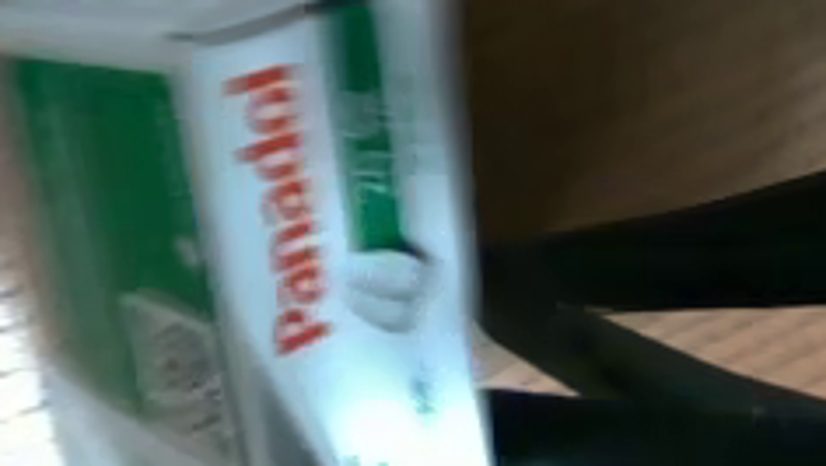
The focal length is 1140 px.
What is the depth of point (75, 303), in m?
0.11
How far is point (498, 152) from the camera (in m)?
0.15
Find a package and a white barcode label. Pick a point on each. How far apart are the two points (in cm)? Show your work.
Package: pixel (208, 106), depth ≈ 8.1 cm
White barcode label: pixel (176, 345), depth ≈ 9.7 cm
Difference across the image ≈ 1.9 cm
Depth difference = 9.7 - 8.1 = 1.6 cm
Distance = sqrt(difference across the image^2 + depth difference^2) = sqrt(1.9^2 + 1.6^2) = 2.5 cm
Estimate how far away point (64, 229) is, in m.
0.11
